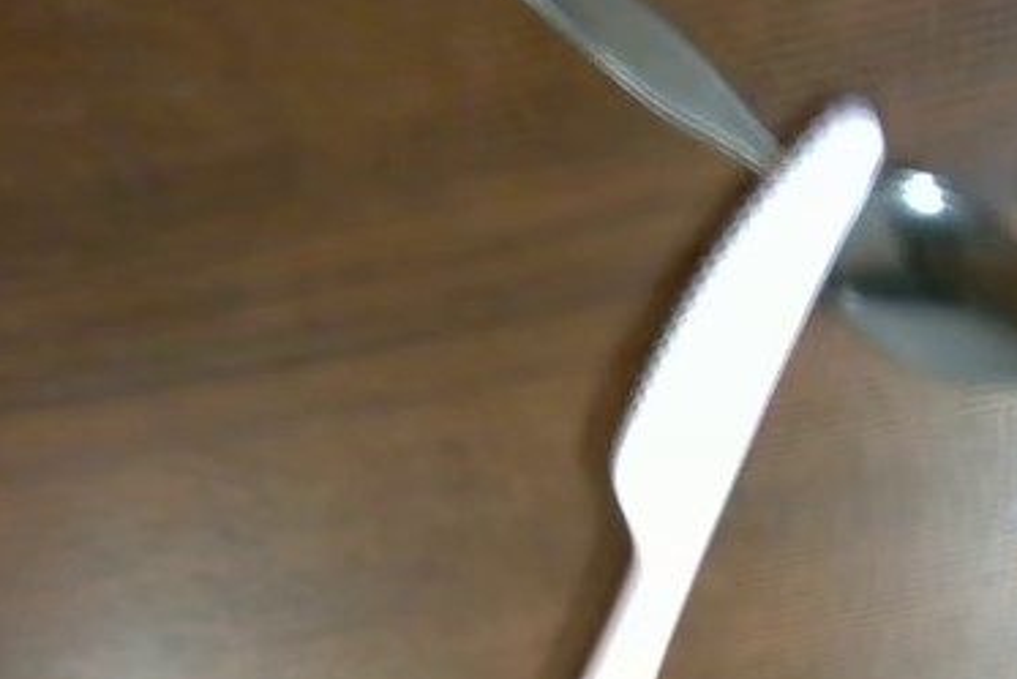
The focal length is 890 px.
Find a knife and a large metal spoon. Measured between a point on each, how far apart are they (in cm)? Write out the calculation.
Knife: pixel (691, 424), depth ≈ 15.8 cm
Large metal spoon: pixel (939, 290), depth ≈ 15.0 cm
Gap in the image plane ≈ 4.7 cm
Depth gap = 15.8 - 15.0 = 0.8 cm
Total distance = sqrt(gap in the image plane^2 + depth gap^2) = sqrt(4.7^2 + 0.8^2) = 4.8 cm
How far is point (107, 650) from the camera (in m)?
0.17
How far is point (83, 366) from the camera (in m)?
0.14
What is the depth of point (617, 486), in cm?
16.2
